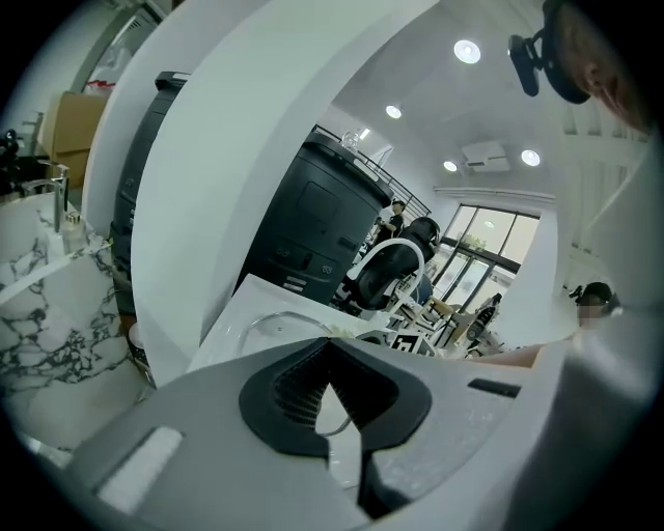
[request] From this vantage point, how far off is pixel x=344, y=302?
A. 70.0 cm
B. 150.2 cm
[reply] B
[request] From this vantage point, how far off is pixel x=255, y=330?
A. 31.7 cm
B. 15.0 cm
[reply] A
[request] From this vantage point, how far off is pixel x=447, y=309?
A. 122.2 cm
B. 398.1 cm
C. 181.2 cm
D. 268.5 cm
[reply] A
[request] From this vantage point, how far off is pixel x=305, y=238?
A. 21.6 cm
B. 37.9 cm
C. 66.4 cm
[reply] C
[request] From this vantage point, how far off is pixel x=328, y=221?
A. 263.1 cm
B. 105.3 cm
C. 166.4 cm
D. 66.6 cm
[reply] D
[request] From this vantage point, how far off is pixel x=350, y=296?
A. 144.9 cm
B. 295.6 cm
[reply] A
